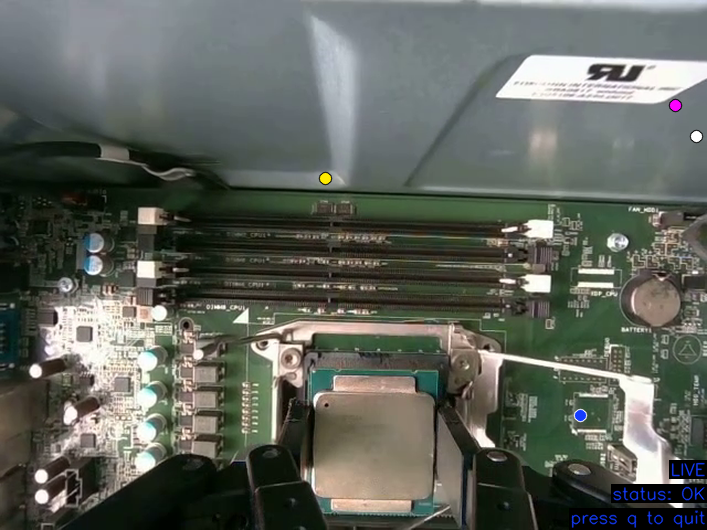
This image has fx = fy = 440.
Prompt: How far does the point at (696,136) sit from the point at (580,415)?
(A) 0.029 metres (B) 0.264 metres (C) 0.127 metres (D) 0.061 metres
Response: C

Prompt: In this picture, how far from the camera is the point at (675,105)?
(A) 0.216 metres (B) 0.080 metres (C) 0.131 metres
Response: B

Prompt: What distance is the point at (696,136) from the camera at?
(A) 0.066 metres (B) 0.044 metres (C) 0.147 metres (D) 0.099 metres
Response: D

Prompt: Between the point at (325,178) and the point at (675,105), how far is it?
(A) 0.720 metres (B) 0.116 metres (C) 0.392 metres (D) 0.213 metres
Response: B

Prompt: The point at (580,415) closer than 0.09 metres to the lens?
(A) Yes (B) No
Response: B

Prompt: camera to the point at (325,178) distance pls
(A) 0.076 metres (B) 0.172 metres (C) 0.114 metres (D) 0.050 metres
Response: B

